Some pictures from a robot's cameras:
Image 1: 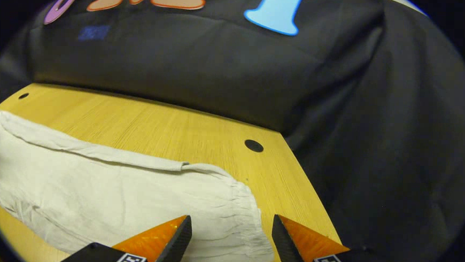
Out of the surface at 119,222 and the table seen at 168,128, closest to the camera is the surface at 119,222.
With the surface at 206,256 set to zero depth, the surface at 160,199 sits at six centimetres.
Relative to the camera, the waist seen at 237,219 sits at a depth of twenty-two centimetres.
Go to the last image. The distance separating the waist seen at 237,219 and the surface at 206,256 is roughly eight centimetres.
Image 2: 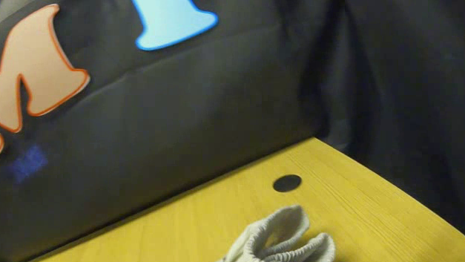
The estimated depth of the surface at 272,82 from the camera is forty-seven centimetres.
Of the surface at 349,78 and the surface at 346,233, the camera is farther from the surface at 349,78.
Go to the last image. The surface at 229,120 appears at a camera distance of forty-six centimetres.
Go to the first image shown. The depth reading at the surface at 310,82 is fifty-one centimetres.
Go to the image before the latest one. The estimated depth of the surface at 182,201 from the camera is twenty-two centimetres.
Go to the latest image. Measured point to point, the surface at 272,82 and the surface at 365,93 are twenty-four centimetres apart.
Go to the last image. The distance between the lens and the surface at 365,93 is fifty-two centimetres.
